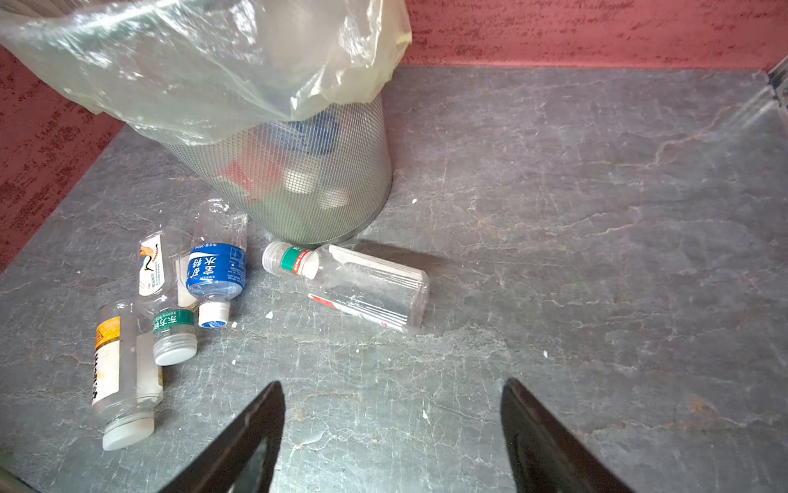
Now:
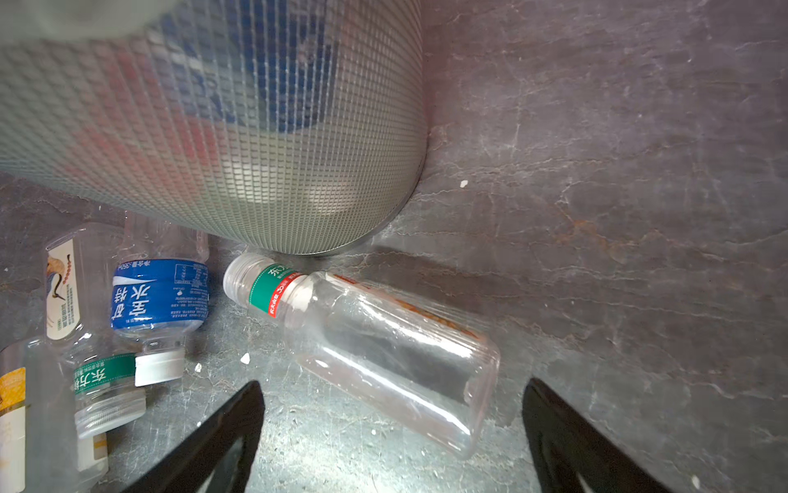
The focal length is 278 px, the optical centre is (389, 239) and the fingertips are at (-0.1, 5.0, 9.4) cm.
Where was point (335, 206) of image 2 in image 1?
[338, 202]
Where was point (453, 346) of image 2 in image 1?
[402, 281]
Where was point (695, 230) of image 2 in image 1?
[541, 220]
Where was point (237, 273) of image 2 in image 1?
[271, 252]
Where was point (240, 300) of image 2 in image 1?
[273, 269]
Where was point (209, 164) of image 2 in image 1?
[279, 171]
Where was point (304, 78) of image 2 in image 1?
[328, 133]
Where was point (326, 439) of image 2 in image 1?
[325, 359]
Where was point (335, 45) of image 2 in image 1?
[341, 121]
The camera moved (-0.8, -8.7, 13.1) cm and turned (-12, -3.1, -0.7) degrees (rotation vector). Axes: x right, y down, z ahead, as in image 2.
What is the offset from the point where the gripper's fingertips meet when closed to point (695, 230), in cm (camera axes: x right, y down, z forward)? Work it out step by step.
Same point in image 1: (541, 220)
Lens distortion: small
Without the rotation = (541, 220) rotated by (12, 3.1, 0.7) degrees = (568, 160)
Shift in x = 568 − 695 = -127 px
Pixels from centre = 568 − 389 = 179 px
Depth = (focal length × move right − pixels from centre × move ahead) ÷ shift = (278 × (-0.8) − 179 × 13.1) ÷ (-127) = (-222.4 − 2344.9) ÷ (-127) = -2567.3 ÷ (-127) = 20.2 cm
Right of the camera = (x − centre x) × depth ÷ focal length = (695 − 389) × 20.2 ÷ 278 = 22.2 cm
Down from the camera = (y − centre y) × depth ÷ focal length = (230 − 239) × 20.2 ÷ 278 = -0.7 cm
From the fingertips = (right, down, depth) − fingertips = (22.2, -0.7, 20.2) − (-0.1, 5.0, 9.4) = (22.3, -5.7, 10.8) cm
Between the fingers? no
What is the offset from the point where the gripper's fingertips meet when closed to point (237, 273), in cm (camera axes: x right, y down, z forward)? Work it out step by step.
Same point in image 1: (271, 252)
Lens distortion: small
Without the rotation = (271, 252) rotated by (12, 3.1, 0.7) degrees = (287, 192)
Shift in y = 192 − 273 = -81 px
Pixels from centre = 192 − 239 = -47 px
Depth = (focal length × move down − pixels from centre × move ahead) ÷ shift = (278 × (-8.7) − (-47) × 13.1) ÷ (-81) = (-2418.6 − (-615.7)) ÷ (-81) = -1802.9 ÷ (-81) = 22.3 cm
Right of the camera = (x − centre x) × depth ÷ focal length = (237 − 389) × 22.3 ÷ 278 = -12.2 cm
Down from the camera = (y − centre y) × depth ÷ focal length = (273 − 239) × 22.3 ÷ 278 = 2.7 cm
From the fingertips = (right, down, depth) − fingertips = (-12.2, 2.7, 22.3) − (-0.1, 5.0, 9.4) = (-12.1, -2.3, 12.9) cm
Between the fingers? no
